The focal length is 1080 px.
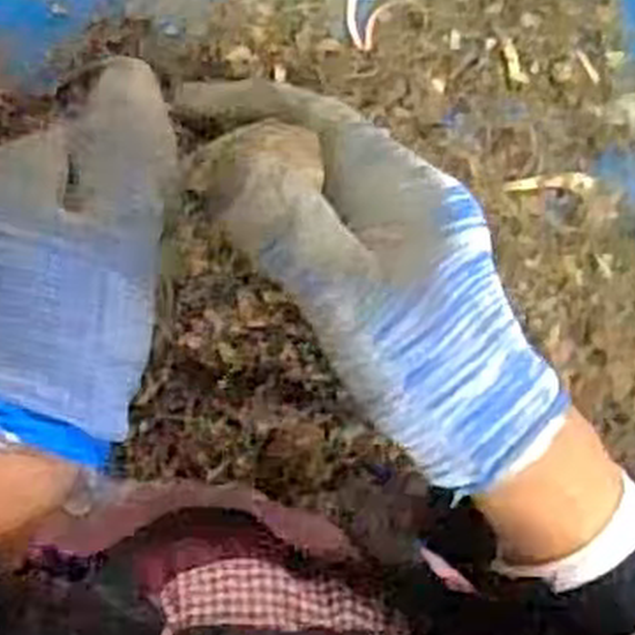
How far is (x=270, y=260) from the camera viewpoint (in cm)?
33.8

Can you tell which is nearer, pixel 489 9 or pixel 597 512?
pixel 597 512

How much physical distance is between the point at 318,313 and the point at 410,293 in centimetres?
3.0

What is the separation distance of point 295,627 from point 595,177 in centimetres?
34.9

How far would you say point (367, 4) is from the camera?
611mm

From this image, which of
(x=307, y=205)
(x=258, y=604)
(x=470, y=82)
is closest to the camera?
(x=307, y=205)

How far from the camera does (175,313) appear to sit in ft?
1.837

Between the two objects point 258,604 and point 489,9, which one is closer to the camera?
point 258,604

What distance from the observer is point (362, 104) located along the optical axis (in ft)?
1.937

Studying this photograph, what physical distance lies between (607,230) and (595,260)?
21mm

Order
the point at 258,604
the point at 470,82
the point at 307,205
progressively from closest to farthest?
the point at 307,205 < the point at 258,604 < the point at 470,82

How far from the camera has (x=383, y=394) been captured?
350 mm

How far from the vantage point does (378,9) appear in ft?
2.000

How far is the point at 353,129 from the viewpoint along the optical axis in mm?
357

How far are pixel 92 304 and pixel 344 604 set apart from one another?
0.151 meters

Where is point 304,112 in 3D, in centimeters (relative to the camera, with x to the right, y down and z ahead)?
(-0.4, -6.9, 36.1)

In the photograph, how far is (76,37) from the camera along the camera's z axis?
58.2 centimetres

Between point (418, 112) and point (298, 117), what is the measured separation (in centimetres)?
25.2

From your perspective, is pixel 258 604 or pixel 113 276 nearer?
pixel 113 276

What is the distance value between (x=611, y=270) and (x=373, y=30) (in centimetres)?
19.4

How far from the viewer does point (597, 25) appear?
25.12 inches

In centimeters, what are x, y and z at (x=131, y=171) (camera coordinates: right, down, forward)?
(-5.9, -4.6, 33.8)

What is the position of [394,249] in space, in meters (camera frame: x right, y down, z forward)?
(0.025, -0.022, 0.352)
